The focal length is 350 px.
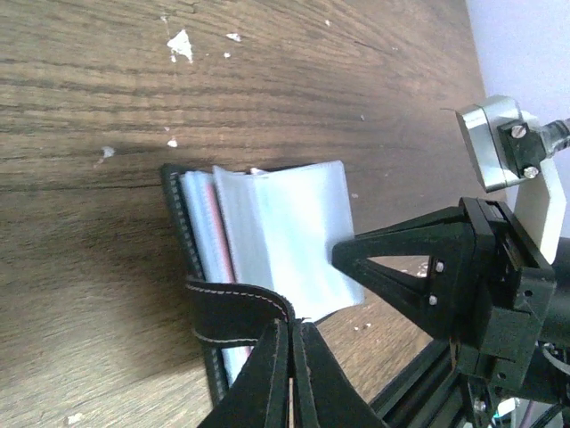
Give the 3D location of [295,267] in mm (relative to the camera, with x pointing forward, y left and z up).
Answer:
(214, -4, -31)

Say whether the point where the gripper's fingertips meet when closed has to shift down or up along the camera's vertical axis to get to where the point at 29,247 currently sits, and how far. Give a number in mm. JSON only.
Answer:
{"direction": "up", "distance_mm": 23}

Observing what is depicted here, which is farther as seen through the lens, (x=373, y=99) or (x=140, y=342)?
(x=373, y=99)

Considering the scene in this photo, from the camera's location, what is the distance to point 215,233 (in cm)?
16.9

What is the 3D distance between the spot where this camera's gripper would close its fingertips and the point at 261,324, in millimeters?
18

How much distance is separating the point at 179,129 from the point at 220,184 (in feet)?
0.13

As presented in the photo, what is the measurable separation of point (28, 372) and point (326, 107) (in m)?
0.24

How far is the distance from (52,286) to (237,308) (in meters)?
0.08

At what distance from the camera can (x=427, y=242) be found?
0.18 m

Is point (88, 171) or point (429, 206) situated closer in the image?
point (88, 171)

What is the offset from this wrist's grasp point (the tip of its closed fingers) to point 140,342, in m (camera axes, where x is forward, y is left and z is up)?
(0.060, 0.067, -0.021)

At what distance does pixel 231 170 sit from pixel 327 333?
0.423ft

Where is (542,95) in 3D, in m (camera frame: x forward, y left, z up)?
(0.610, -0.450, 0.214)

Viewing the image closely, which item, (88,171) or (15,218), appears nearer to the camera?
(15,218)

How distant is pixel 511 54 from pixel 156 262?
28.99 inches

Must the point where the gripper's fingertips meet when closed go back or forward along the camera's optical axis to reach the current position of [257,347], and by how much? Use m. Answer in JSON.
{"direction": "back", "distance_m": 0.019}

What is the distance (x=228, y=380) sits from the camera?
0.520ft

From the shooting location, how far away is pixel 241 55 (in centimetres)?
22.3

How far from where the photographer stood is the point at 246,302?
0.377 ft

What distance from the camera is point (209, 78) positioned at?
0.20 m

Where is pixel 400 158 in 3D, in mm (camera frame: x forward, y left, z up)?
(356, -114, 60)

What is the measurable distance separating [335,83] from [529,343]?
0.753 feet

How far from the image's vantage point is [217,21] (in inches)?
8.40

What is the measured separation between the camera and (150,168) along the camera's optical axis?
17.0 centimetres

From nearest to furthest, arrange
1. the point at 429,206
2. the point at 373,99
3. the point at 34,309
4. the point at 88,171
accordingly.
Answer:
the point at 34,309 < the point at 88,171 < the point at 373,99 < the point at 429,206

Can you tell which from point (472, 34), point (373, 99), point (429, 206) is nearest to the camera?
point (373, 99)

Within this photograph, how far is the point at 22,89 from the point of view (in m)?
0.14
